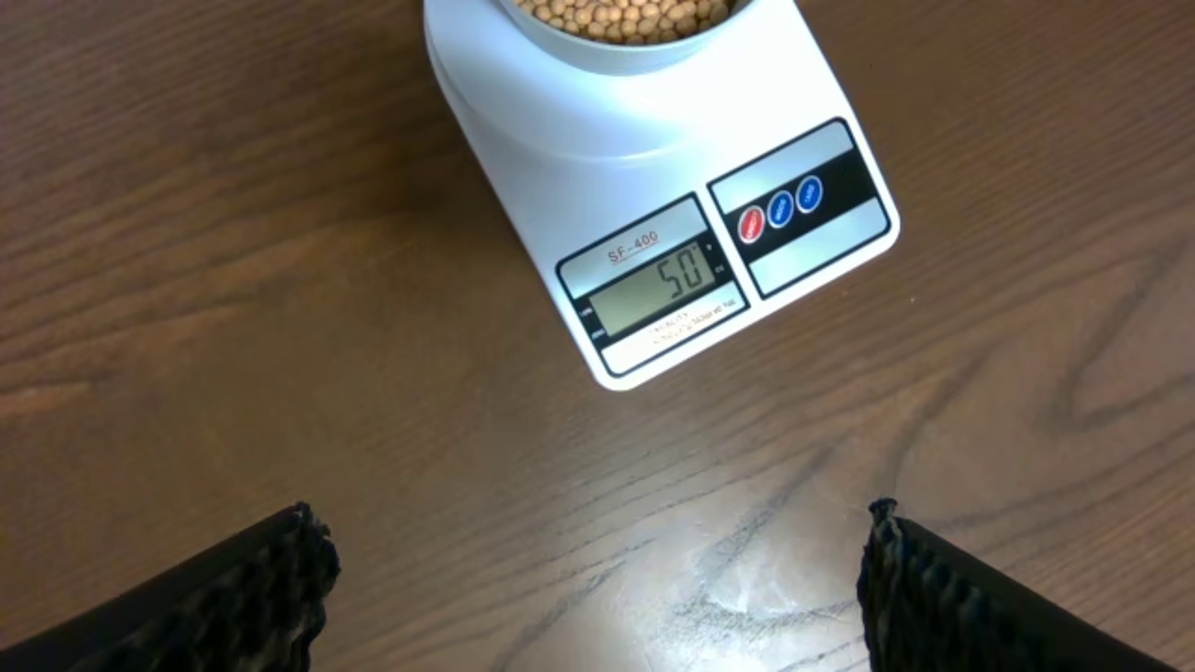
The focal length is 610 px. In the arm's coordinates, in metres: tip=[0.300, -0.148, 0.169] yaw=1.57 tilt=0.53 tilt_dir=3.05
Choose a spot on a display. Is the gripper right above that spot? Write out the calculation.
Display: pixel (678, 273)
Going straight down, the gripper lands at: (578, 440)
Offset right in the image ≈ 0.041 m
Offset up in the image ≈ 0.073 m
Image right, in the arm's axes = (cos(yaw), sin(yaw)) = (cos(1.57), sin(1.57)) = (0.001, 1.000)
Image up, in the arm's axes = (-sin(yaw), cos(yaw)) = (-1.000, 0.001)
Move = offset right * image right + offset up * image up = 0.041 * (0.001, 1.000) + 0.073 * (-1.000, 0.001) = (-0.073, 0.041) m
New position = tip + move = (0.300, -0.148) + (-0.073, 0.041) = (0.227, -0.107) m
Length of the move = sqrt((-0.073)^2 + 0.041^2) = 0.084 m
Lined up (within 0.02 m)? 0.084 >= 0.02, so no
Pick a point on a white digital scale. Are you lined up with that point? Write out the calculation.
White digital scale: pixel (686, 180)
Going straight down, the gripper lands at: (578, 440)
Offset right in the image ≈ 0.043 m
Offset up in the image ≈ 0.111 m
Image right, in the arm's axes = (cos(yaw), sin(yaw)) = (cos(1.57), sin(1.57)) = (0.001, 1.000)
Image up, in the arm's axes = (-sin(yaw), cos(yaw)) = (-1.000, 0.001)
Move = offset right * image right + offset up * image up = 0.043 * (0.001, 1.000) + 0.111 * (-1.000, 0.001) = (-0.111, 0.043) m
New position = tip + move = (0.300, -0.148) + (-0.111, 0.043) = (0.189, -0.105) m
Length of the move = sqrt((-0.111)^2 + 0.043^2) = 0.119 m
Lined up (within 0.02 m)? 0.119 >= 0.02, so no
